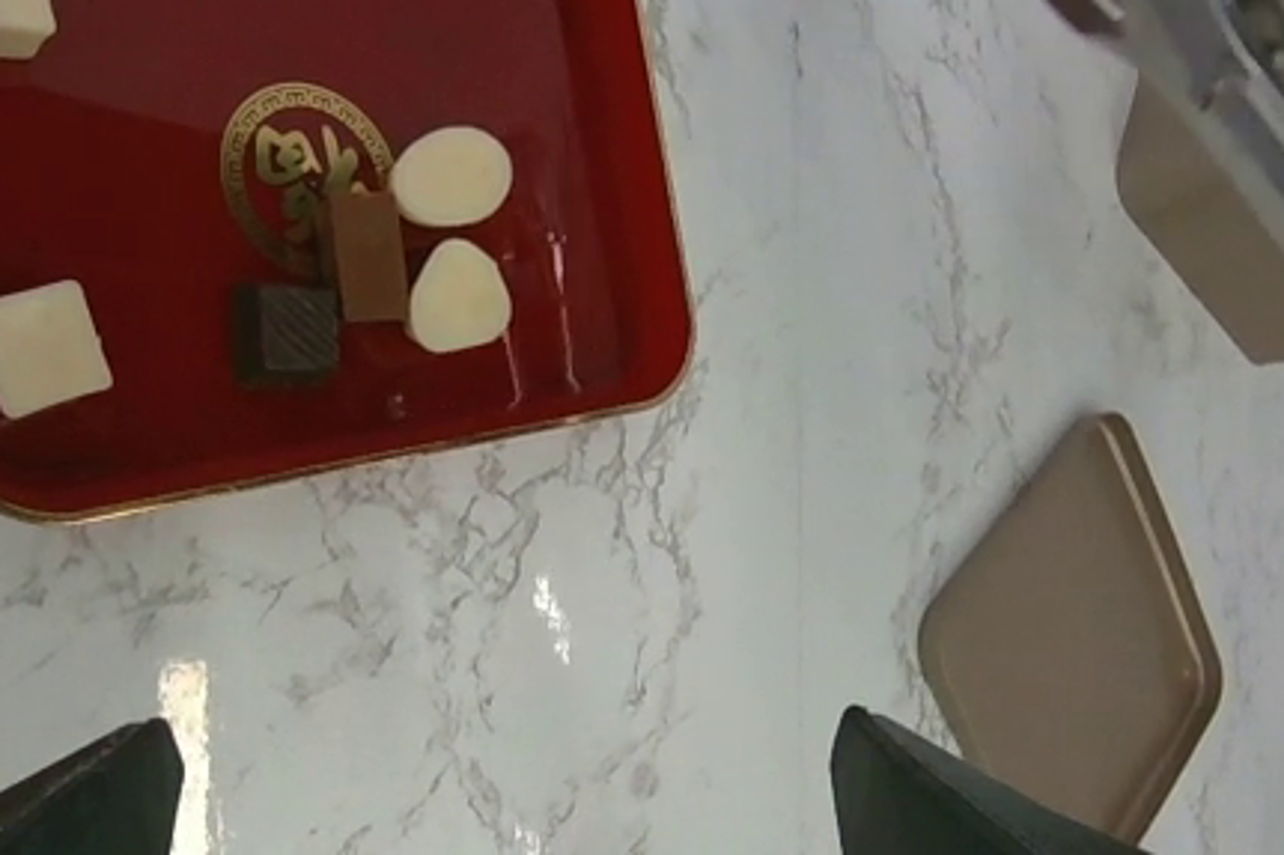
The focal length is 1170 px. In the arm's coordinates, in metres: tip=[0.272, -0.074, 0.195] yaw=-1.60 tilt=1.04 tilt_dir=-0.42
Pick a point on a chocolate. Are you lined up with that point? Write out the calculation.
Chocolate: pixel (287, 332)
Spot straight below the gripper: (119, 695)
Gap right in the picture ≈ 0.037 m
Gap up in the picture ≈ 0.097 m
Picture right, in the arm's axes = (cos(yaw), sin(yaw)) = (cos(-1.60), sin(-1.60)) = (-0.029, -1.000)
Picture up, in the arm's axes = (-sin(yaw), cos(yaw)) = (1.000, -0.029)
Move = gap right × picture right + gap up × picture up = 0.037 × (-0.029, -1.000) + 0.097 × (1.000, -0.029) = (0.096, -0.040) m
Target = tip + move = (0.272, -0.074) + (0.096, -0.040) = (0.368, -0.114) m
Distance to move = √(0.096² + (-0.040)²) = 0.104 m
Lined up (within 0.02 m)? 0.104 ≥ 0.02, so no
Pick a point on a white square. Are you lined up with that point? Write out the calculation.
White square: pixel (34, 338)
Spot straight below the gripper: (119, 695)
Gap right in the picture ≈ -0.028 m
Gap up in the picture ≈ 0.085 m
Picture right, in the arm's axes = (cos(yaw), sin(yaw)) = (cos(-1.60), sin(-1.60)) = (-0.029, -1.000)
Picture up, in the arm's axes = (-sin(yaw), cos(yaw)) = (1.000, -0.029)
Move = gap right × picture right + gap up × picture up = -0.028 × (-0.029, -1.000) + 0.085 × (1.000, -0.029) = (0.086, 0.026) m
Target = tip + move = (0.272, -0.074) + (0.086, 0.026) = (0.358, -0.048) m
Distance to move = √(0.086² + 0.026²) = 0.090 m
Lined up (within 0.02 m)? 0.090 ≥ 0.02, so no
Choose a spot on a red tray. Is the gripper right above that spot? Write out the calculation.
Red tray: pixel (266, 34)
Spot straight below the gripper: (119, 695)
Gap right in the picture ≈ 0.036 m
Gap up in the picture ≈ 0.184 m
Picture right, in the arm's axes = (cos(yaw), sin(yaw)) = (cos(-1.60), sin(-1.60)) = (-0.029, -1.000)
Picture up, in the arm's axes = (-sin(yaw), cos(yaw)) = (1.000, -0.029)
Move = gap right × picture right + gap up × picture up = 0.036 × (-0.029, -1.000) + 0.184 × (1.000, -0.029) = (0.183, -0.041) m
Target = tip + move = (0.272, -0.074) + (0.183, -0.041) = (0.455, -0.115) m
Distance to move = √(0.183² + (-0.041)²) = 0.188 m
Lined up (within 0.02 m)? 0.188 ≥ 0.02, so no
